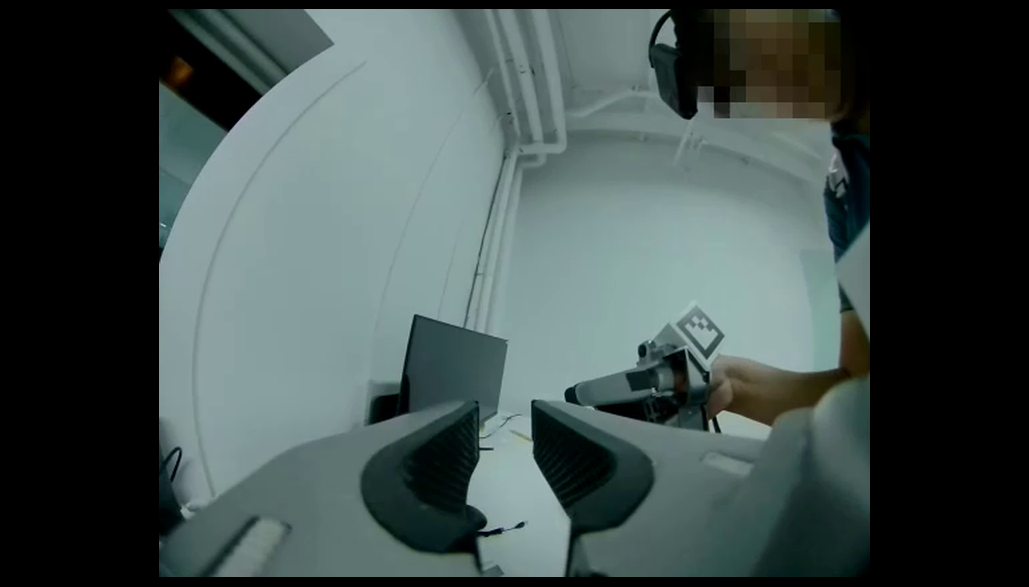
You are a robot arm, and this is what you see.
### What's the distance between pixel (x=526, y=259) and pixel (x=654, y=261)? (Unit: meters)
0.97

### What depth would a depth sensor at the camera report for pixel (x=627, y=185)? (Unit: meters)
1.59

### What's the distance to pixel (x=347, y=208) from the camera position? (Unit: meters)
0.41

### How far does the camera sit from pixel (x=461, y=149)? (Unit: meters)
0.89

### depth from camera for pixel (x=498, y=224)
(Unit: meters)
1.24

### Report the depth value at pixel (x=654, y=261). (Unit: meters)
1.33

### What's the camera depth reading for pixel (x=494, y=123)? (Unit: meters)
1.22

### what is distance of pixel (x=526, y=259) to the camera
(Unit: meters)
1.53

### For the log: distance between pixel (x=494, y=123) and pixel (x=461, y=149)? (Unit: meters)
0.62

